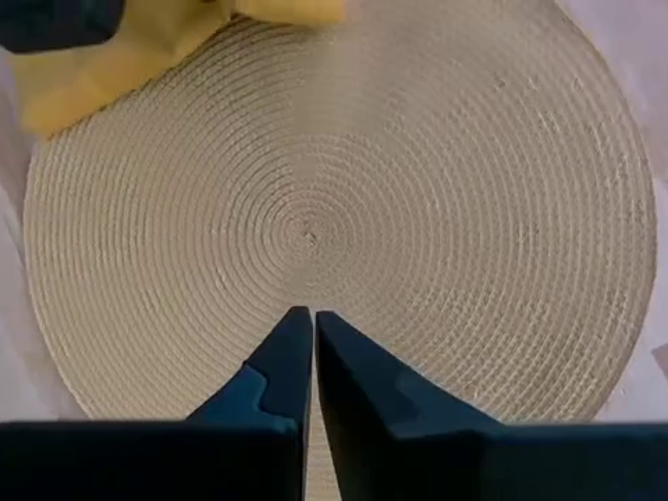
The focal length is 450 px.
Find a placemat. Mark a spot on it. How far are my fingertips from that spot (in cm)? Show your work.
Where the fingertips would meet: at (314, 328), depth ≈ 10.9 cm
Placemat: at (383, 183), depth ≈ 26.1 cm
Ahead = object depth − fingertip depth = 26.1 − 10.9 = 15.2 cm
Right of the fingertips ≈ 5.4 cm
Down from the fingertips ≈ -5.8 cm
Total distance = √(ahead² + right² + down²) = √(15.2² + 5.4² + (-5.8)²) = 17.1 cm
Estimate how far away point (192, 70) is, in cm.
27.7
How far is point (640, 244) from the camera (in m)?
0.240
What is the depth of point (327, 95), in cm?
26.5
